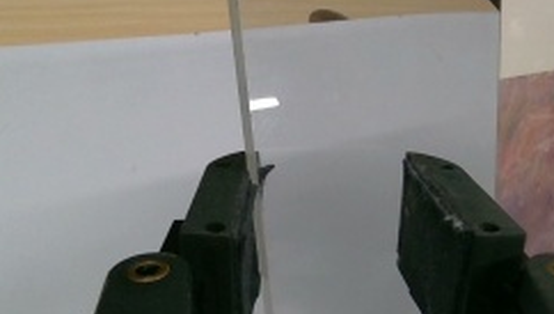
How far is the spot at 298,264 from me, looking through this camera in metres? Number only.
0.107

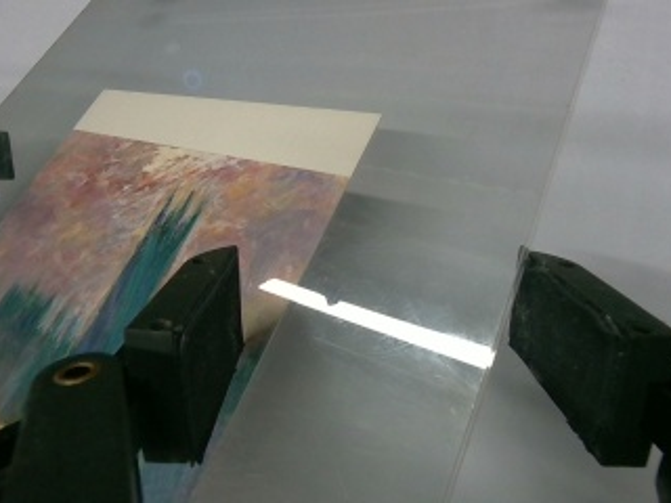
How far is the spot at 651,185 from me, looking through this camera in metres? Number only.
0.118

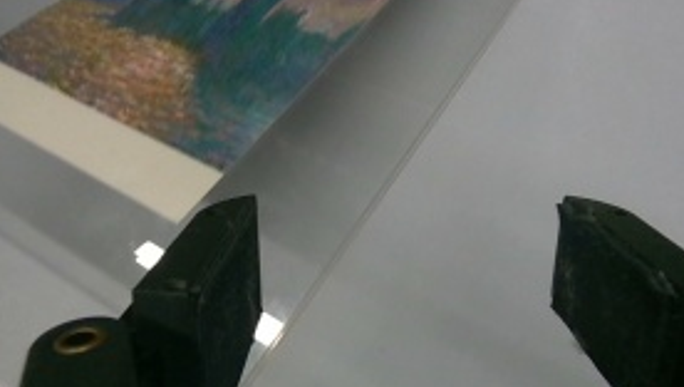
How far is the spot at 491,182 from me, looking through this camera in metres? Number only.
0.216

